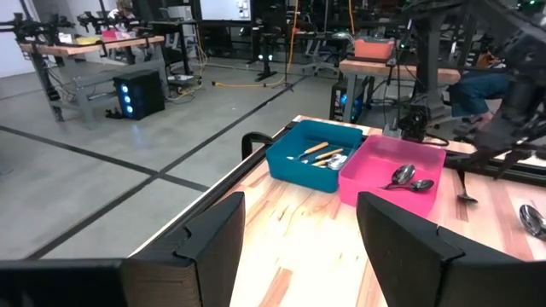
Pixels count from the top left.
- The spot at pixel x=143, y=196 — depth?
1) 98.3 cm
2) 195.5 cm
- 2
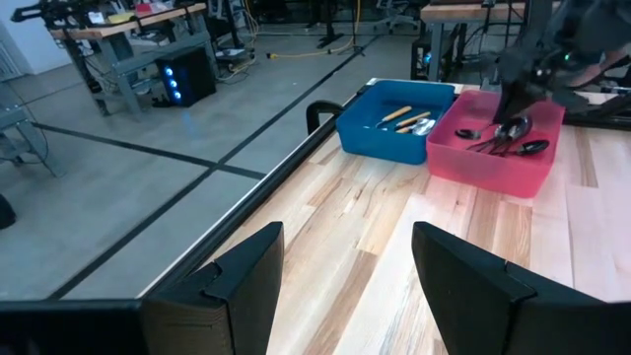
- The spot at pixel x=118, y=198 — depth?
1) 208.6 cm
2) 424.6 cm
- 1
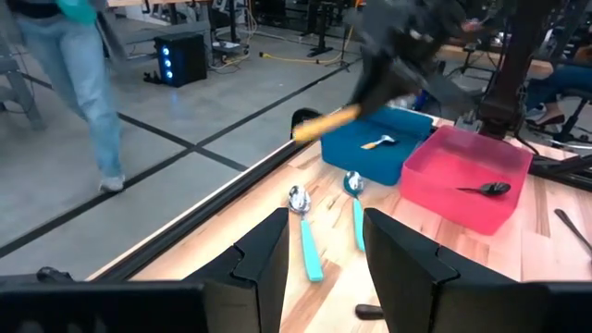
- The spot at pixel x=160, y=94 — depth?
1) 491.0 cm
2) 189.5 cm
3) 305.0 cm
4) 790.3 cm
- 3
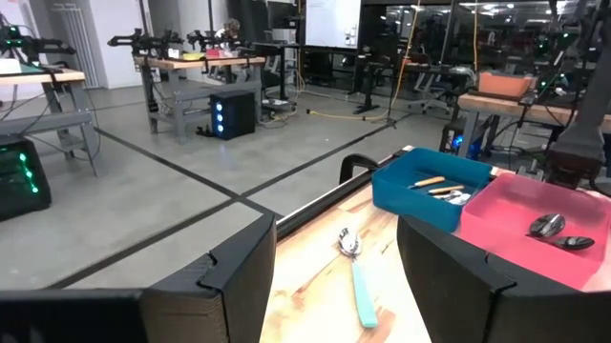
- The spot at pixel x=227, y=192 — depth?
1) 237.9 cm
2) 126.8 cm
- 1
